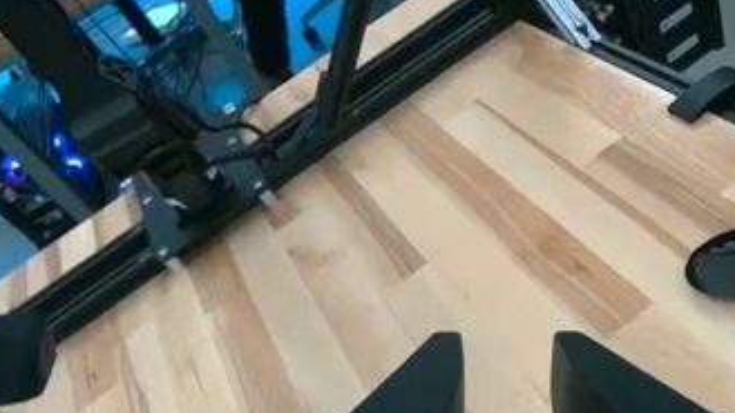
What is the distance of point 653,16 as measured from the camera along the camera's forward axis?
2.548 ft

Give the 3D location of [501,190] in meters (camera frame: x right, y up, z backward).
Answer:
(0.106, 0.012, -0.564)

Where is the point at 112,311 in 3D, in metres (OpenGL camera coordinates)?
(-0.238, -0.100, -0.708)

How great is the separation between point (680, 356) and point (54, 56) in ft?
1.631

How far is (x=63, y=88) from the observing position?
0.597 metres

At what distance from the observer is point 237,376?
1.833ft

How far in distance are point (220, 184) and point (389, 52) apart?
222 millimetres

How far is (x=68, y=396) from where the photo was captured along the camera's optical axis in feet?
2.116

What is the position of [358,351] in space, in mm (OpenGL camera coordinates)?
(-5, -104, -516)

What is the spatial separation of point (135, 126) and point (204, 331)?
0.588 ft

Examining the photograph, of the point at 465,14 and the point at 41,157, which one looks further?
the point at 41,157

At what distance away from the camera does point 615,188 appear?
507 mm

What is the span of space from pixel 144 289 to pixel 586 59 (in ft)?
1.515

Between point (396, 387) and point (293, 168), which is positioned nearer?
point (396, 387)

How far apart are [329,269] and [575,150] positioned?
0.717ft

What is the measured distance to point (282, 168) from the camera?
719mm

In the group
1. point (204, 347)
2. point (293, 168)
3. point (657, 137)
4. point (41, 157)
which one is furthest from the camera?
point (41, 157)

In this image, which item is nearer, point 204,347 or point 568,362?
point 568,362

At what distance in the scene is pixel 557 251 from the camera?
49.2cm

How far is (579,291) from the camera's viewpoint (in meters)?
0.458

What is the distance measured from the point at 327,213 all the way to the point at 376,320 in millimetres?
152

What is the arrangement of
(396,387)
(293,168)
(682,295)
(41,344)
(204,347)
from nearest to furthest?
(396,387)
(41,344)
(682,295)
(204,347)
(293,168)

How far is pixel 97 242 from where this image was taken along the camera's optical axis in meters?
0.812
